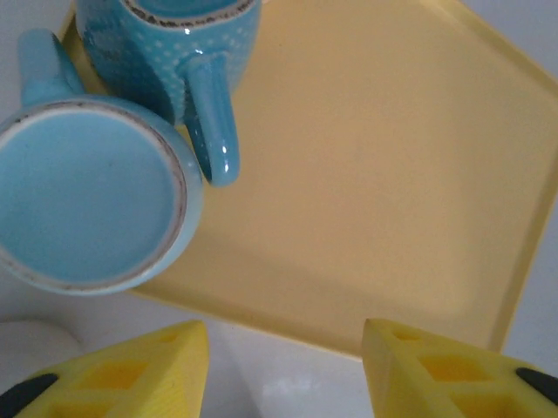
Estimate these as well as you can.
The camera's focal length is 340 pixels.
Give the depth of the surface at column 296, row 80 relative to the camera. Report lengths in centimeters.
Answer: The depth is 22.6cm.
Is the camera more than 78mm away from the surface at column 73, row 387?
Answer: no
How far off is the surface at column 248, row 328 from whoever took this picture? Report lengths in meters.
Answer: 0.222m.
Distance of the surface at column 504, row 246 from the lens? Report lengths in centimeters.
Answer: About 29.7cm.
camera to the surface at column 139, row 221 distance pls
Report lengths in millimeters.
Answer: The camera is 106mm from the surface at column 139, row 221.
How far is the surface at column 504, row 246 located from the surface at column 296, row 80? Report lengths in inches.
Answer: ~9.1in
